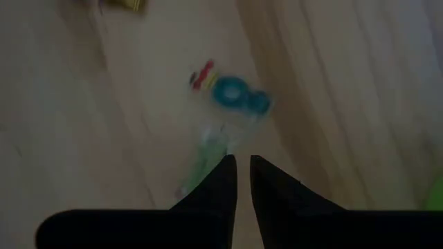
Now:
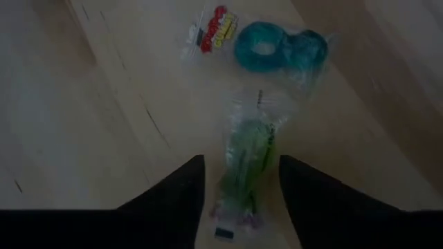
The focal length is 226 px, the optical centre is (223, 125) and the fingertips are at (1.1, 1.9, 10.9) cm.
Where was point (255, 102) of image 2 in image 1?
[218, 130]
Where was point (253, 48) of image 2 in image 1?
[225, 94]
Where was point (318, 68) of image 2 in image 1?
[261, 117]
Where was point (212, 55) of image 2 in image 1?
[199, 92]
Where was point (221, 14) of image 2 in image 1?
[210, 69]
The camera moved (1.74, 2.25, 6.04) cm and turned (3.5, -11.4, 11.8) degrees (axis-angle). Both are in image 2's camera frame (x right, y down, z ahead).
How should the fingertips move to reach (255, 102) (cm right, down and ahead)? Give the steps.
In image 1: (218, 130)
Lens distortion: small
Without the rotation = (218, 130) rotated by (-3.5, 11.4, -11.8) degrees = (266, 140)
Disparity in y = 140 − 102 = 38 px
Pixels from centre = 140 − 125 = 15 px
Depth = (focal length × move down − pixels from centre × move ahead) ÷ disparity = (226 × 2.25 − 15 × 6.04) ÷ 38 = (508.5 − 90.6) ÷ 38 = 417.9 ÷ 38 = 11.0 cm
Right of the camera = (x − centre x) × depth ÷ focal length = (255 − 223) × 11.0 ÷ 226 = 1.6 cm
Down from the camera = (y − centre y) × depth ÷ focal length = (102 − 125) × 11.0 ÷ 226 = -1.1 cm
From the fingertips = (right, down, depth) − fingertips = (1.6, -1.1, 11.0) − (1.1, 1.9, 10.9) = (0.5, -3.0, 0.1) cm
Between the fingers? no
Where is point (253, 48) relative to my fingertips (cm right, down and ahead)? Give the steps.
In image 1: (225, 94)
Lens distortion: small
Without the rotation = (225, 94) rotated by (-3.5, 11.4, -11.8) degrees = (265, 103)
Disparity in y = 103 − 48 = 55 px
Pixels from centre = 103 − 125 = -22 px
Depth = (focal length × move down − pixels from centre × move ahead) ÷ disparity = (226 × 2.25 − (-22) × 6.04) ÷ 55 = (508.5 − (-132.88)) ÷ 55 = 641.38 ÷ 55 = 11.7 cm
Right of the camera = (x − centre x) × depth ÷ focal length = (253 − 223) × 11.7 ÷ 226 = 1.6 cm
Down from the camera = (y − centre y) × depth ÷ focal length = (48 − 125) × 11.7 ÷ 226 = -4.0 cm
From the fingertips = (right, down, depth) − fingertips = (1.6, -4.0, 11.7) − (1.1, 1.9, 10.9) = (0.5, -5.9, 0.8) cm
Between the fingers? no
